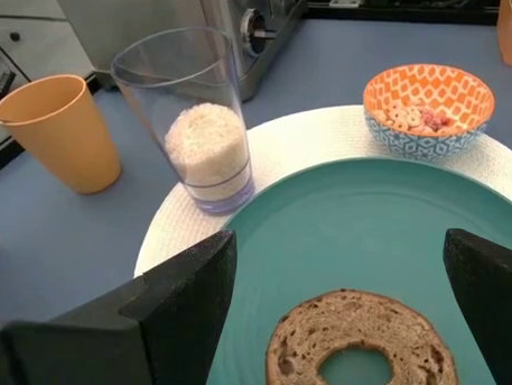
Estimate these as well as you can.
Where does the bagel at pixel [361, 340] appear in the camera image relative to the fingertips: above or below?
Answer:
Below.
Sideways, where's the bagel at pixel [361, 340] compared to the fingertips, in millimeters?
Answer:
Right 24 mm.
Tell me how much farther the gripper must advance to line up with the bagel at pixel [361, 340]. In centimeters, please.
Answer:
Around 8.2 cm.
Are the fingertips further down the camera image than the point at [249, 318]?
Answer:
No.
